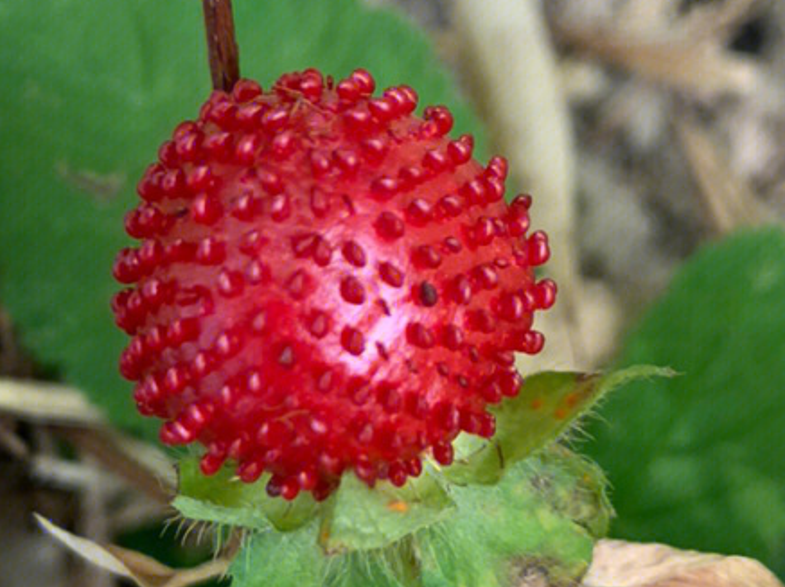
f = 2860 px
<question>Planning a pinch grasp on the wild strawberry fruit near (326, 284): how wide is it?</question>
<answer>1.4cm.</answer>
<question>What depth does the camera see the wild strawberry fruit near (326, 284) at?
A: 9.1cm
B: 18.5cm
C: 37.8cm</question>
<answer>A: 9.1cm</answer>
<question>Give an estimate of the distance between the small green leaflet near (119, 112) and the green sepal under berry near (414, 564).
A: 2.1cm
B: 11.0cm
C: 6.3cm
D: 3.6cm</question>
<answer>D: 3.6cm</answer>
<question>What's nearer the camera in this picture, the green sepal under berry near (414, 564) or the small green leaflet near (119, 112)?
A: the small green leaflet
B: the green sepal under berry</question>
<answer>B: the green sepal under berry</answer>
